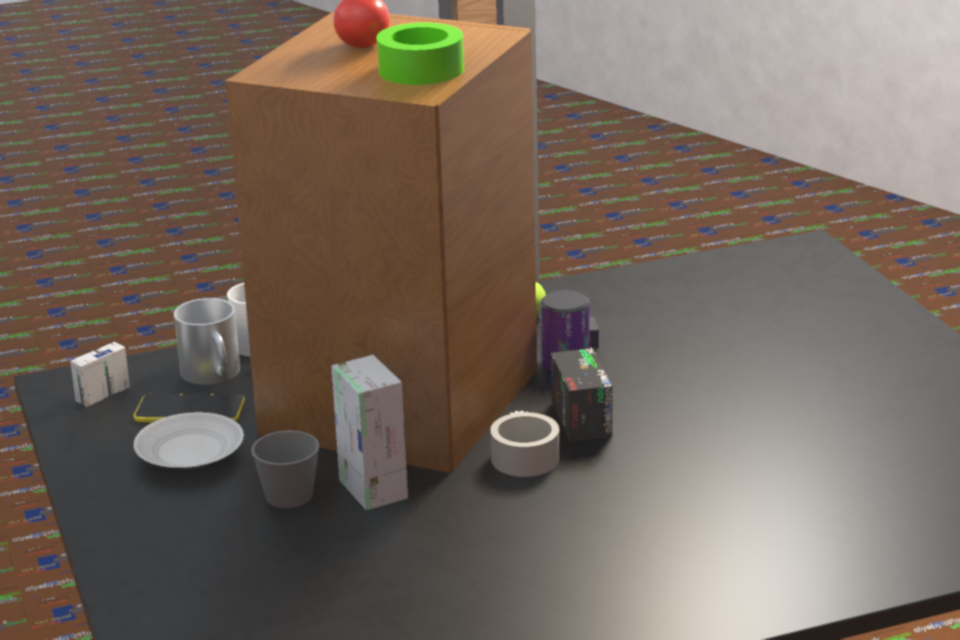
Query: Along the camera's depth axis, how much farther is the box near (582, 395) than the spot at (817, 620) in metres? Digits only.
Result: 0.37
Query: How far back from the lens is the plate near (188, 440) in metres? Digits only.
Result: 2.82
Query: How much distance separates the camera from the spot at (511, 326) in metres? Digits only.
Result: 2.86
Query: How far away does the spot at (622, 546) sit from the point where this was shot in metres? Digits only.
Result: 2.55
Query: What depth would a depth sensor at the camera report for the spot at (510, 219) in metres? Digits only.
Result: 2.79
